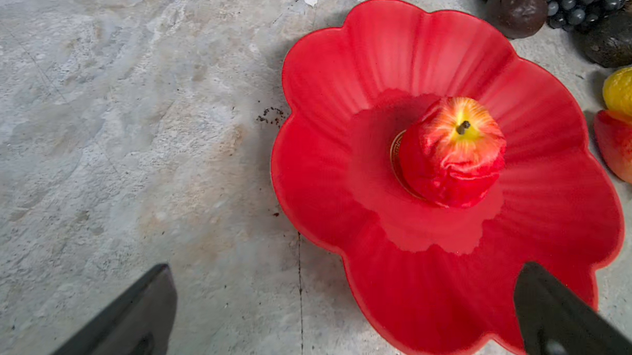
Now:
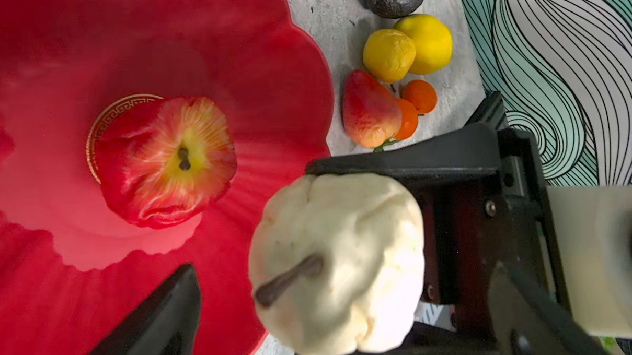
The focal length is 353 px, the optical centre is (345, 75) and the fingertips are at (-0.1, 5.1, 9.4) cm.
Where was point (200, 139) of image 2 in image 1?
[472, 115]
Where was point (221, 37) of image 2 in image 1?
[466, 82]
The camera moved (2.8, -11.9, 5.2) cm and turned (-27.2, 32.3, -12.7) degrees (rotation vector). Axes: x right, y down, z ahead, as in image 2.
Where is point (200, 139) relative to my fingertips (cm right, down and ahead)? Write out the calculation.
Same point in image 1: (472, 115)
Lens distortion: small
With the camera's turn undone = (472, 115) rotated by (27.2, -32.3, 12.7) degrees = (273, -55)
Disparity in y = -55 - 139 = -194 px
Pixels from centre = -55 - 75 = -130 px
Depth = (focal length × move down - pixels from centre × move ahead) / disparity = (353 × (-11.9) - (-130) × 5.2) / (-194) = (-4200.7 - (-676)) / (-194) = -3524.7 / (-194) = 18.2 cm
Right of the camera ≈ -7.4 cm
Down from the camera ≈ 3.0 cm
From the fingertips = (right, down, depth) - fingertips = (-7.4, 3.0, 18.2) - (-0.1, 5.1, 9.4) = (-7.3, -2.1, 8.8) cm
Between the fingers? no
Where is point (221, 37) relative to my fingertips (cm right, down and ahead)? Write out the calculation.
Same point in image 1: (466, 82)
Lens distortion: small
With the camera's turn undone = (466, 82) rotated by (27.2, -32.3, 12.7) degrees = (276, -93)
Disparity in y = -93 - 37 = -130 px
Pixels from centre = -93 - 75 = -168 px
Depth = (focal length × move down - pixels from centre × move ahead) / disparity = (353 × (-11.9) - (-168) × 5.2) / (-130) = (-4200.7 - (-873.6)) / (-130) = -3327.1 / (-130) = 25.6 cm
Right of the camera ≈ -9.0 cm
Down from the camera ≈ -2.6 cm
From the fingertips = (right, down, depth) - fingertips = (-9.0, -2.6, 25.6) - (-0.1, 5.1, 9.4) = (-8.9, -7.7, 16.2) cm
Between the fingers? no
